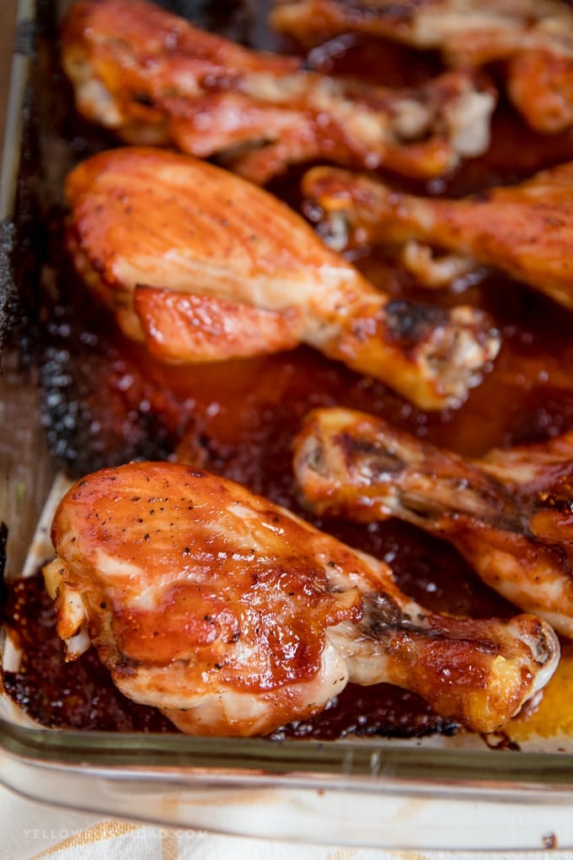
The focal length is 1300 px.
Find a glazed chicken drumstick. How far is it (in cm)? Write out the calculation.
Location: (261, 610)
Opposite edges: (58, 552), (539, 686)
Apparent size = sqrt((539 - 58)**2 + (686 - 552)**2) = 499 px
Physical size ~ 12.3 cm
Depth = focal length * physical size / apparent size = 1300 * 12.3 / 499 = 32.0 cm
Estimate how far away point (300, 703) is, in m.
0.32
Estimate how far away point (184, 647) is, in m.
0.31
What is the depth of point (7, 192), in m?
0.36
